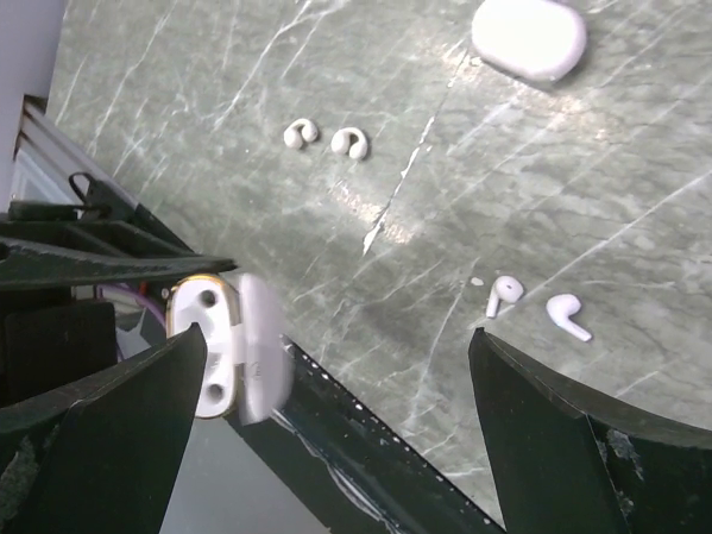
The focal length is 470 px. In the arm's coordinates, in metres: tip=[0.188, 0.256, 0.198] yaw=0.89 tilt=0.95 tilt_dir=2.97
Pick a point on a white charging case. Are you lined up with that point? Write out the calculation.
White charging case: pixel (246, 375)
Going straight down, the gripper lands at: (503, 292)
Gap right in the image ≈ -0.038 m
Gap up in the image ≈ -0.017 m
Image right, in the arm's axes = (cos(yaw), sin(yaw)) = (cos(0.89), sin(0.89)) = (0.629, 0.777)
Image up, in the arm's axes = (-sin(yaw), cos(yaw)) = (-0.777, 0.629)
Move = gap right · image right + gap up · image up = -0.038 · (0.629, 0.777) + (-0.017) · (-0.777, 0.629) = (-0.011, -0.040) m
Goal = tip + move = (0.188, 0.256) + (-0.011, -0.040) = (0.177, 0.216) m
Length of the move = √((-0.011)² + (-0.040)²) = 0.041 m
Lined up (within 0.02 m)? 0.041 ≥ 0.02, so no
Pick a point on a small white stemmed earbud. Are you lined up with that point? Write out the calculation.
Small white stemmed earbud: pixel (564, 306)
Going straight down, the gripper lands at: (503, 292)
Gap right in the image ≈ 0.035 m
Gap up in the image ≈ -0.007 m
Image right, in the arm's axes = (cos(yaw), sin(yaw)) = (cos(0.89), sin(0.89)) = (0.629, 0.777)
Image up, in the arm's axes = (-sin(yaw), cos(yaw)) = (-0.777, 0.629)
Move = gap right · image right + gap up · image up = 0.035 · (0.629, 0.777) + (-0.007) · (-0.777, 0.629) = (0.027, 0.023) m
Goal = tip + move = (0.188, 0.256) + (0.027, 0.023) = (0.215, 0.279) m
Length of the move = √(0.027² + 0.023²) = 0.035 m
Lined up (within 0.02 m)? 0.035 ≥ 0.02, so no
